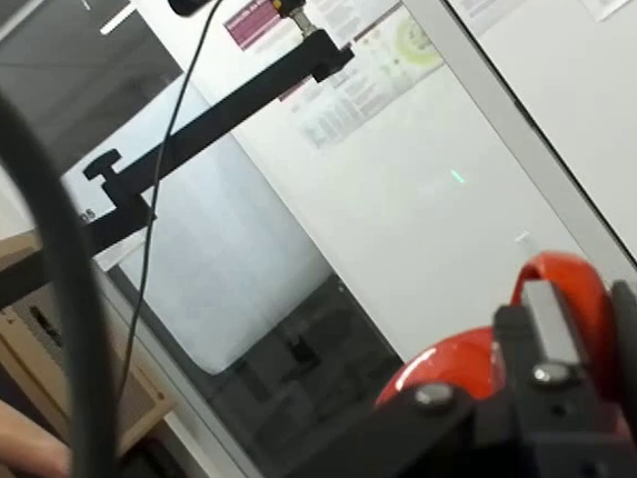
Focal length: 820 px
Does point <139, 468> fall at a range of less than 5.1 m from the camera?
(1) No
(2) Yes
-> (2)
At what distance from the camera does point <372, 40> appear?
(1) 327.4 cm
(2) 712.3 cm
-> (1)
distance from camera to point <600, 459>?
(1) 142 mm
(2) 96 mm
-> (2)
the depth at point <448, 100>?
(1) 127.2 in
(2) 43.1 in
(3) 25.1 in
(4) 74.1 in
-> (1)
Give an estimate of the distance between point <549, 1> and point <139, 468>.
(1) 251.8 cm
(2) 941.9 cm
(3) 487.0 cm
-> (1)
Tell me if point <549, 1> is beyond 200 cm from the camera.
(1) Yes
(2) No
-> (1)
